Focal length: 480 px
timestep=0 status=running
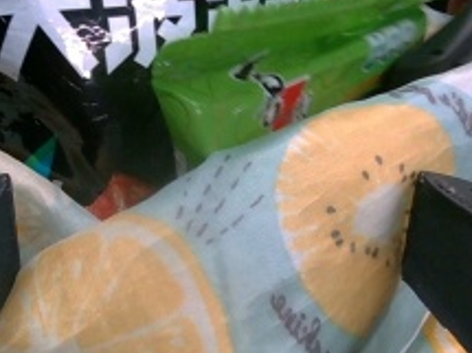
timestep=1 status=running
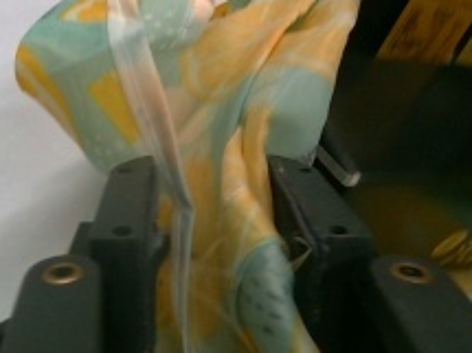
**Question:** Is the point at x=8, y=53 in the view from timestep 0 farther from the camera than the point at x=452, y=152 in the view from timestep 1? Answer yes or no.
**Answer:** no

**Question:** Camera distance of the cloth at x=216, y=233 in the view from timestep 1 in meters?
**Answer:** about 0.091 m

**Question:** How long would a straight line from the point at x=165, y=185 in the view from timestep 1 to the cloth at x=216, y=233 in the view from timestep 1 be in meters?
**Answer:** about 0.015 m

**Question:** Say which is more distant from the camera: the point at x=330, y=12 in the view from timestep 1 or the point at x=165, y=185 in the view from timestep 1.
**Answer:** the point at x=330, y=12 in the view from timestep 1

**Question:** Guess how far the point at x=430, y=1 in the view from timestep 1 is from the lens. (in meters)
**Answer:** about 0.170 m

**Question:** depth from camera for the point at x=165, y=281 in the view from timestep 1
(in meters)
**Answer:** about 0.092 m

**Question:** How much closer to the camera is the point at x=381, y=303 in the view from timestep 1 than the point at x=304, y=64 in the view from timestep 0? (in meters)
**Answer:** 0.034 m

